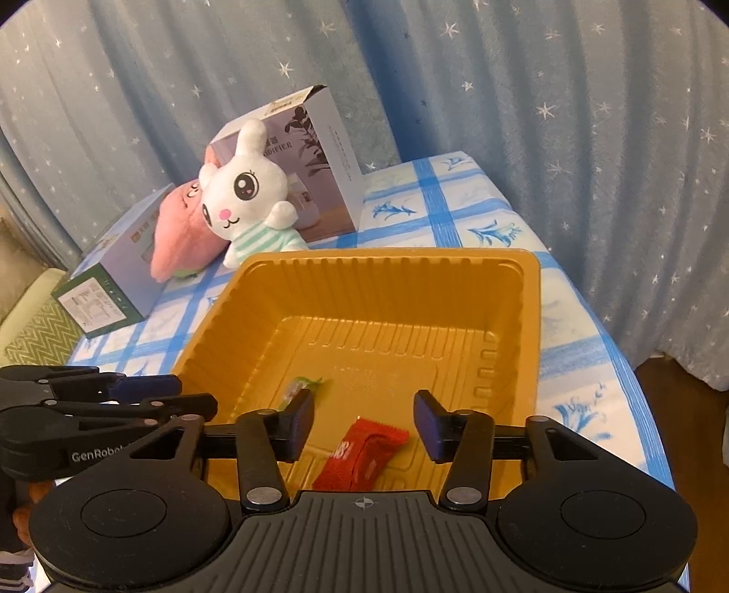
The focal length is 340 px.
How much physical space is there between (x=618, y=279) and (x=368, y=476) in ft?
2.37

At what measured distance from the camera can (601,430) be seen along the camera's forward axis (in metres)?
0.18

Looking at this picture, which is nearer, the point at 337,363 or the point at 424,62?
the point at 337,363

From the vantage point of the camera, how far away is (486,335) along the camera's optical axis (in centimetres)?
26.3

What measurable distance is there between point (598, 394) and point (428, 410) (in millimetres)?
177

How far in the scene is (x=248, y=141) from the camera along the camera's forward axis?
321 mm

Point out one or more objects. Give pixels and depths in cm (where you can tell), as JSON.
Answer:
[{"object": "green-and-white box", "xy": [114, 273], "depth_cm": 41.7}, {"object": "red snack packet", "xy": [364, 454], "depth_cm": 20.9}, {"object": "small green-wrapped candy", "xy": [300, 385]}, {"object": "gold plastic tray", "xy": [387, 269], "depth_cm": 26.8}, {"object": "tall white box", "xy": [315, 164], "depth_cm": 36.7}, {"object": "white plush bunny", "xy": [248, 195], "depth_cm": 32.2}]

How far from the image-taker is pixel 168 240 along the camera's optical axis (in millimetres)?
429

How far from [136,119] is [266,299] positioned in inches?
26.28

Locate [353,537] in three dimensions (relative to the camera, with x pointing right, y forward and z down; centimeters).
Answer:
(-0.2, 4.7, 3.6)

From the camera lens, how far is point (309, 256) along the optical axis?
0.976 feet

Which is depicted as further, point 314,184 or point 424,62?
point 424,62

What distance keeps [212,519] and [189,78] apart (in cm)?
75.1

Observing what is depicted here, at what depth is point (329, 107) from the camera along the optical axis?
15.43 inches

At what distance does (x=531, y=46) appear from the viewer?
0.34m

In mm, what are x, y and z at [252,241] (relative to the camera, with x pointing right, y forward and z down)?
(-118, 348, -80)

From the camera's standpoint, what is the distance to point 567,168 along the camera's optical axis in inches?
18.54

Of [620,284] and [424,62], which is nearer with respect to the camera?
[424,62]
